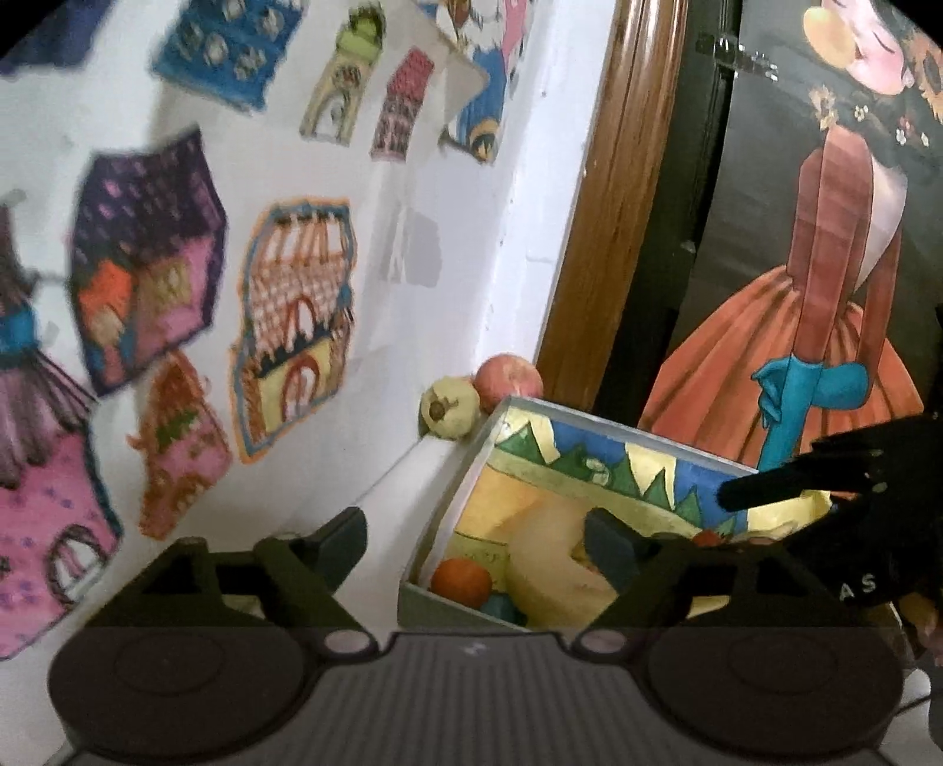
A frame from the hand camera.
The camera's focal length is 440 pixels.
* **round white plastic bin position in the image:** no round white plastic bin in this image
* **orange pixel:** (462, 579)
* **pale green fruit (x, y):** (449, 406)
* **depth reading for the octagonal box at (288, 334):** not found
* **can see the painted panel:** yes
